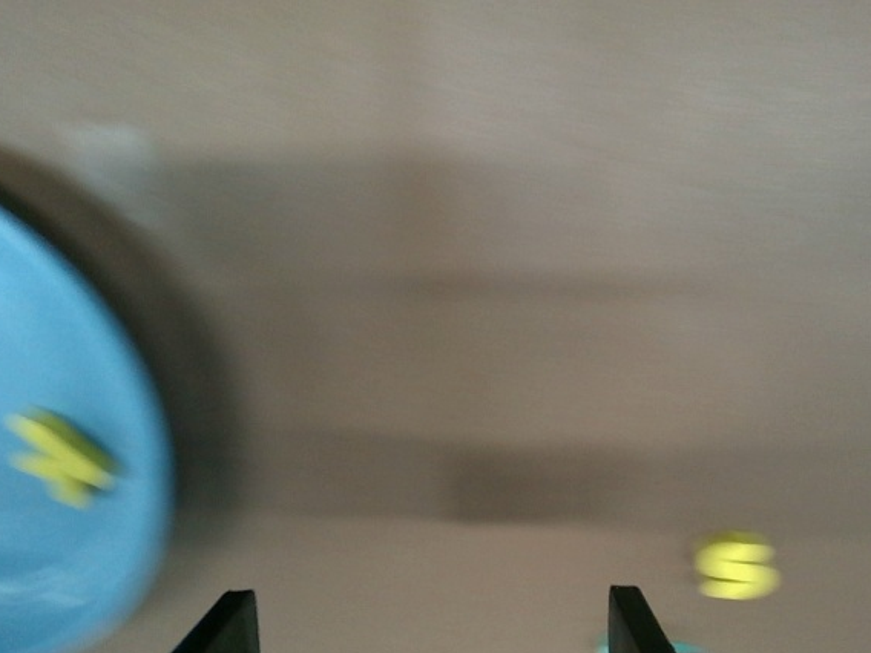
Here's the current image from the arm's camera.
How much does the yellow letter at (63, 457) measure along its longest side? around 4.2 centimetres
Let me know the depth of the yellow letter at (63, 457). around 21.0 centimetres
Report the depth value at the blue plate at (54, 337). around 19.8 centimetres
